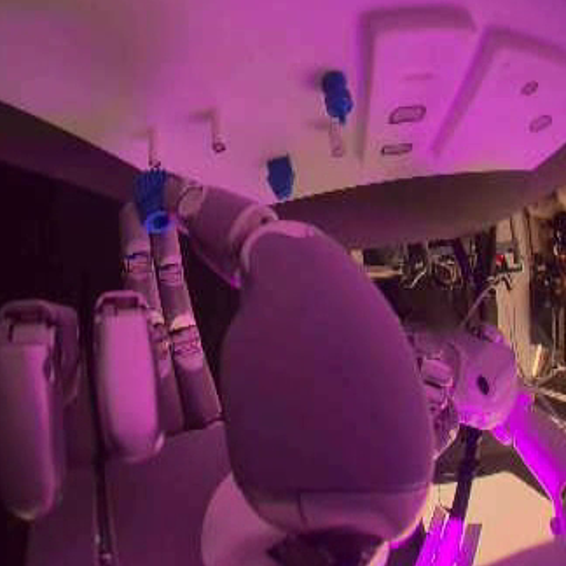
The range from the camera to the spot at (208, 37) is 7.5 centimeters.
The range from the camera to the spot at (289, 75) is 10.5 centimeters.
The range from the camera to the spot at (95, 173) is 14.1 centimeters.
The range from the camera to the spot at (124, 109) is 9.4 centimeters.
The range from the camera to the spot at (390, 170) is 20.4 centimeters.
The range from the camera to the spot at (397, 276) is 157.8 centimeters.
